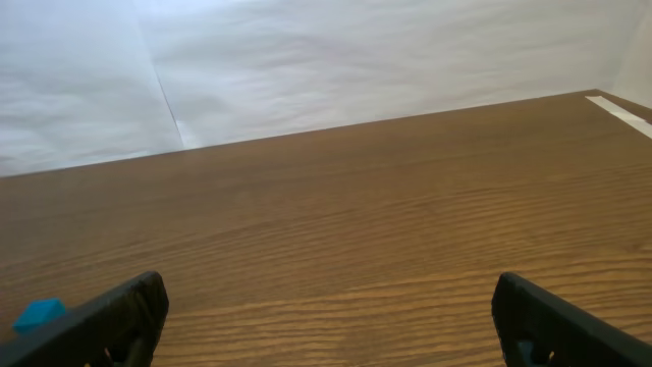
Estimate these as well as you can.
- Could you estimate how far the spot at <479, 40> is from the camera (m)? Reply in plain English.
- From the viewpoint of this photo, the spot at <479, 40> is 0.579 m away.
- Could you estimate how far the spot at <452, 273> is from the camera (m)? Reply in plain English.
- From the viewpoint of this photo, the spot at <452, 273> is 0.320 m away.
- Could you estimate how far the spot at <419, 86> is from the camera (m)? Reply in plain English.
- From the viewpoint of this photo, the spot at <419, 86> is 0.614 m away.
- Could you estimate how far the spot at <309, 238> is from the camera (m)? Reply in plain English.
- From the viewpoint of this photo, the spot at <309, 238> is 0.386 m away.
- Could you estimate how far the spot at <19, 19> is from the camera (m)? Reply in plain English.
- From the viewpoint of this photo, the spot at <19, 19> is 0.505 m away.
